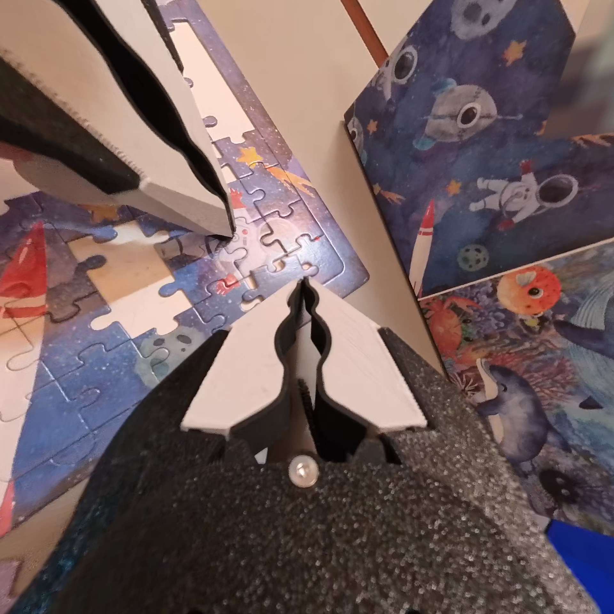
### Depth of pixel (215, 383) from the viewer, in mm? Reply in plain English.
In camera coordinates, pixel (215, 383) has a depth of 75 millimeters.

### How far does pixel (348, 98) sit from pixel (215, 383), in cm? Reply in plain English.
Straight-line distance, pixel (215, 383) to pixel (348, 98): 23.6 centimeters.

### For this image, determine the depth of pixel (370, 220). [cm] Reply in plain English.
Pixel (370, 220) is at a depth of 18.9 centimeters.

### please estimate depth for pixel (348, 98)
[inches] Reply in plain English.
The camera sees pixel (348, 98) at a depth of 8.1 inches.

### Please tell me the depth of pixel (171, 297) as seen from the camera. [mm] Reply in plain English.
The range from the camera to pixel (171, 297) is 134 millimeters.

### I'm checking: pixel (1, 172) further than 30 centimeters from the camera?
no

